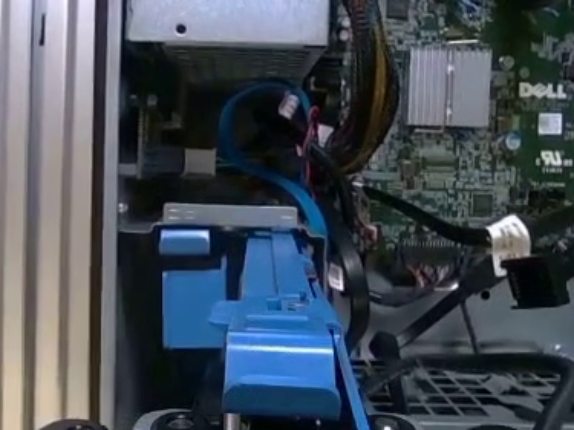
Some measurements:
point [228, 98] observed depth ... 10.4 inches.
lens-to-point [195, 259] distance ... 7.8 inches.
point [228, 98] ↔ point [195, 259] distance ... 3.7 inches.
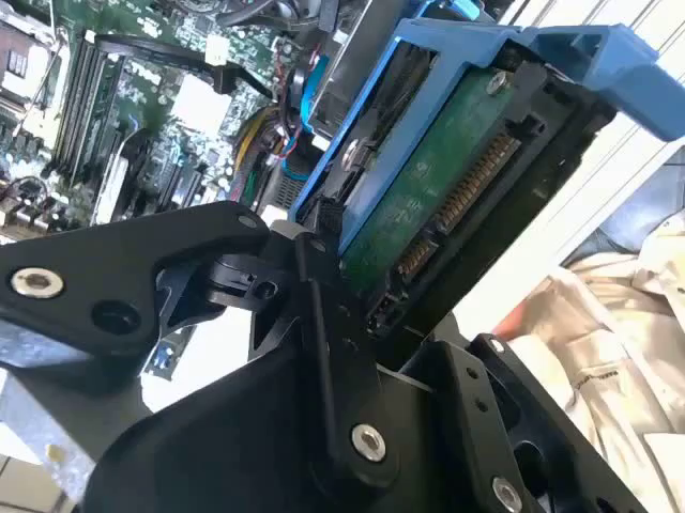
point [515, 408] observed depth ... 4.1 inches.
lens-to-point [197, 273] distance ... 4.0 inches.
point [136, 195] ↔ point [227, 414] distance ... 17.1 inches.
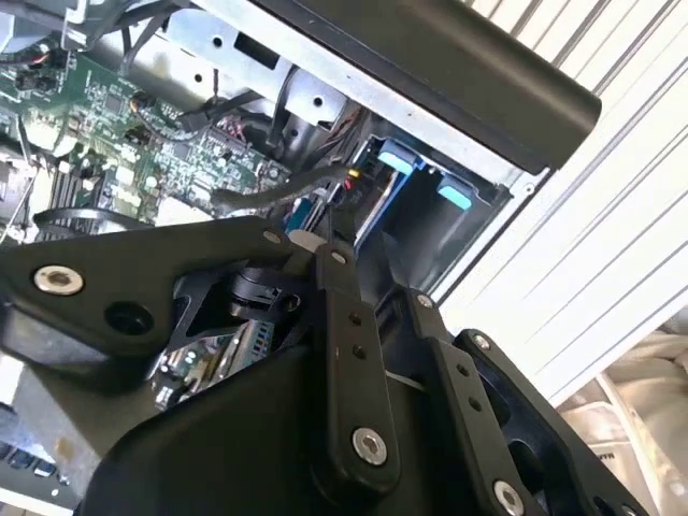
point [45, 145] observed depth ... 13.4 inches.
lens-to-point [397, 133] distance ... 7.5 inches.
point [192, 220] ↔ point [605, 497] distance ... 13.4 inches.
